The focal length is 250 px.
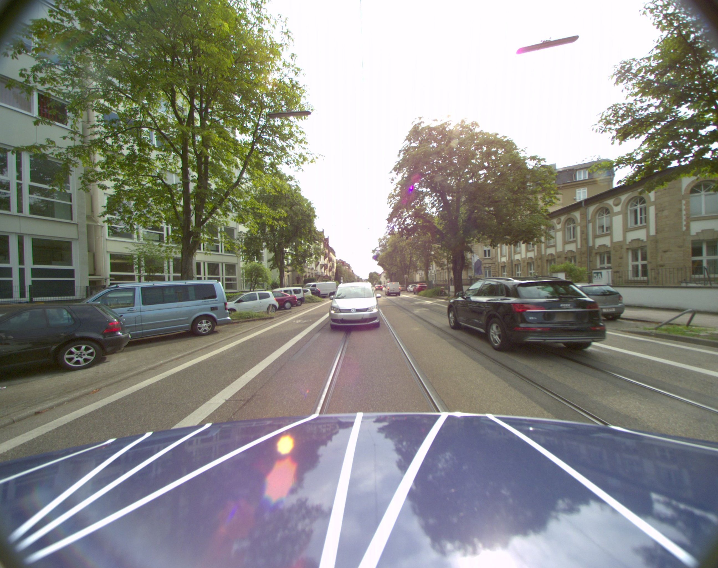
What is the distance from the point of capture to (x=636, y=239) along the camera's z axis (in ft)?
57.3

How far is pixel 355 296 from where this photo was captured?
11709mm

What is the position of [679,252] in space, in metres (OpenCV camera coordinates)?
(19.38, -2.05, 15.30)

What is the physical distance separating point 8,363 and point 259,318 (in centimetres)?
805

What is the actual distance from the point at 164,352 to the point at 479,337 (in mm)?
9108

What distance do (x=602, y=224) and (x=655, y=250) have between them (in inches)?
182

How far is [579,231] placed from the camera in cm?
2207

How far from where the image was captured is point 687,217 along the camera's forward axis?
15.2 meters

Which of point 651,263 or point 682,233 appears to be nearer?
point 682,233

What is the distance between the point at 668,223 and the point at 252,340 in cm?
2432

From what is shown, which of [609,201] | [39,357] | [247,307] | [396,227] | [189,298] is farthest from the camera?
[396,227]

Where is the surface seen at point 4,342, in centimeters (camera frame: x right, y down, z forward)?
(-676, 105, 479)

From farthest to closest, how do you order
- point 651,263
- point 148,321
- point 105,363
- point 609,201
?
point 609,201, point 651,263, point 148,321, point 105,363

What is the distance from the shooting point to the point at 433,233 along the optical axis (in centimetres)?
2519

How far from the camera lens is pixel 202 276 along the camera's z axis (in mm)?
23203

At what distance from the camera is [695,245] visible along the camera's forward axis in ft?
50.8

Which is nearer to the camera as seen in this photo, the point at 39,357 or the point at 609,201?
the point at 39,357

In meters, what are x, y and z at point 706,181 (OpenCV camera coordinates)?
(9.49, -2.88, 6.91)

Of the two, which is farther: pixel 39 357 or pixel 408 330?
pixel 408 330

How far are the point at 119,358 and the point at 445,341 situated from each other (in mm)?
8814

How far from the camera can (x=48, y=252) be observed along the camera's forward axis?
14.4 m

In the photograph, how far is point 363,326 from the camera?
8.39 meters

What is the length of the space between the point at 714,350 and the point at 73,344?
45.8 feet
